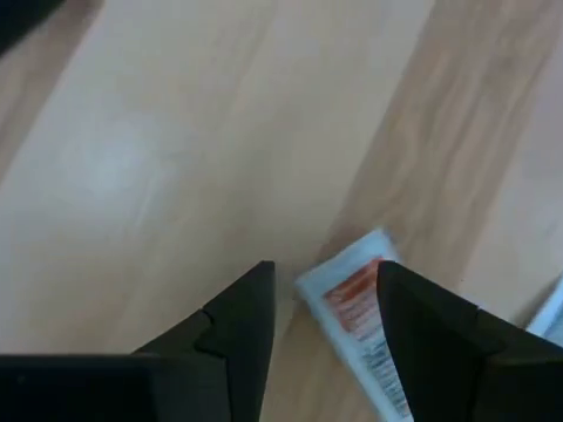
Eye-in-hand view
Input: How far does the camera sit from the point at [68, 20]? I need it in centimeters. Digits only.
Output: 10.7
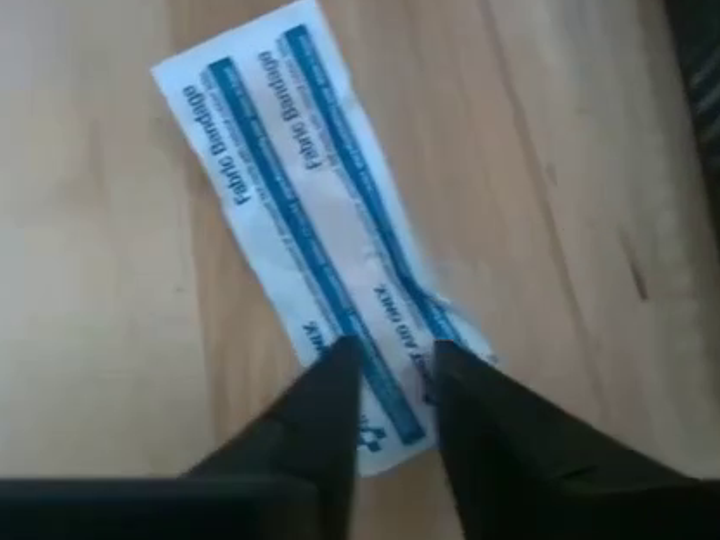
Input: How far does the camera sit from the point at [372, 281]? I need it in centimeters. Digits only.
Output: 10.6
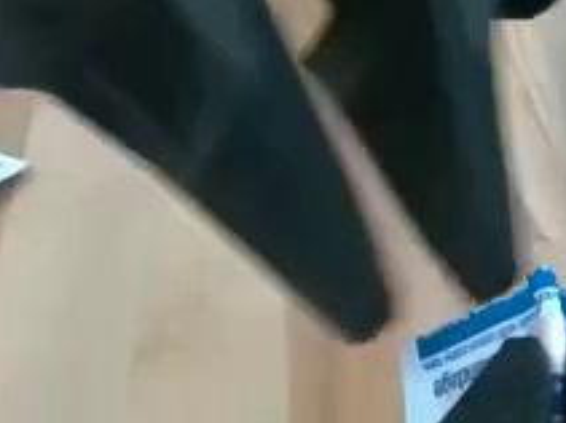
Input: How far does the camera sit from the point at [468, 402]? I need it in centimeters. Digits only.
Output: 8.4
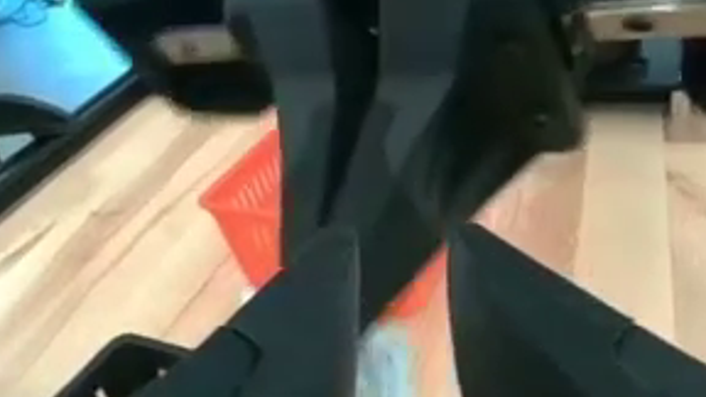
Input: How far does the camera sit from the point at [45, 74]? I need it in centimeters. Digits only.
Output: 332.3
